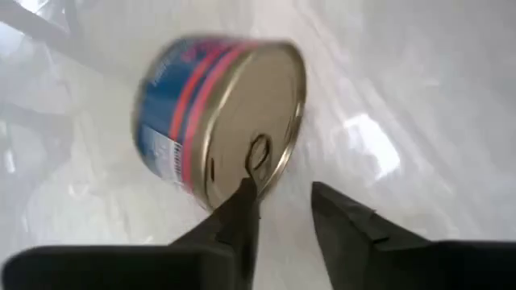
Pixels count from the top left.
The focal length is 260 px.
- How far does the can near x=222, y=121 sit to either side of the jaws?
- Left by 25 mm
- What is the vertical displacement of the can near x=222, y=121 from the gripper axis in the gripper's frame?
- Up by 31 mm
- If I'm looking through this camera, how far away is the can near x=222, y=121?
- 95 mm
